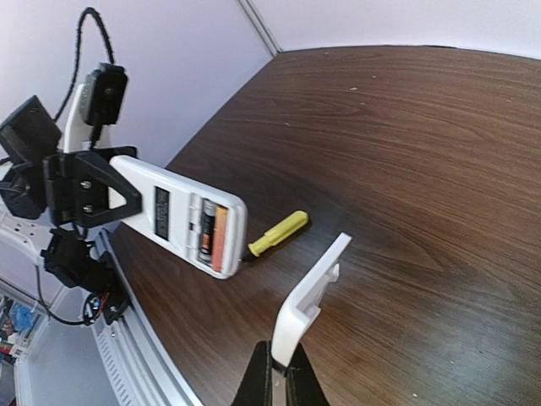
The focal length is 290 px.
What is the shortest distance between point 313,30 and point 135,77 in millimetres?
479

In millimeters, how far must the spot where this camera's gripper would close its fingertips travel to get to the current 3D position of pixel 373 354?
184

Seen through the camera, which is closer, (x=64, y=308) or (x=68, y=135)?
(x=68, y=135)

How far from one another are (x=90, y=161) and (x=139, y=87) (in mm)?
520

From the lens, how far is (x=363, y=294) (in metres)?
0.27

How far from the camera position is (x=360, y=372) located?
223 millimetres

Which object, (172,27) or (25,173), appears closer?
(25,173)

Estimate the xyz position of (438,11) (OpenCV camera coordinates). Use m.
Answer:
(0.331, -0.383, 0.425)

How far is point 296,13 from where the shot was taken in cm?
67.0

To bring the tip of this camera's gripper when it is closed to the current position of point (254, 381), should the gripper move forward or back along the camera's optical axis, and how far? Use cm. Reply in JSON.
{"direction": "back", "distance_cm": 2.5}

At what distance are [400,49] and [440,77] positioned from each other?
0.15 m

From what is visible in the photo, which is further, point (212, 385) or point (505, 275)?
point (212, 385)

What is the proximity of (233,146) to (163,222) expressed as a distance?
39.5cm

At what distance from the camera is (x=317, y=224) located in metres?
0.35

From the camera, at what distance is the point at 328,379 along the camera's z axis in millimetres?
233

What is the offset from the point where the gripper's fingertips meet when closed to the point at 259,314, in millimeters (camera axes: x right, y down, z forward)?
(-18, 75, 220)

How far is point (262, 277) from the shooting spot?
343mm

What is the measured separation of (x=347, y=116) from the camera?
0.45m

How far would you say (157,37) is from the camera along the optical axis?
0.60 metres

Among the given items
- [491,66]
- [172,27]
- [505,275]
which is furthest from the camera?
[172,27]

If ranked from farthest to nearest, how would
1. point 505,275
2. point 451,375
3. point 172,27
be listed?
1. point 172,27
2. point 505,275
3. point 451,375

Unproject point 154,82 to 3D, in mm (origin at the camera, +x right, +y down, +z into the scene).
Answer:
(-302, -299, 636)

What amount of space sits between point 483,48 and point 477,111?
22.0cm

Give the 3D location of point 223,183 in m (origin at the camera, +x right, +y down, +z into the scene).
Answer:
(-0.090, -0.032, 0.502)

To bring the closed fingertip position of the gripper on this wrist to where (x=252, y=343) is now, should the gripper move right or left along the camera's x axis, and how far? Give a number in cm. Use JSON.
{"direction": "left", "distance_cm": 2.6}

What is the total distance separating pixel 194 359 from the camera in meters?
0.31

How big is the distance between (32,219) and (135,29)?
53.1cm
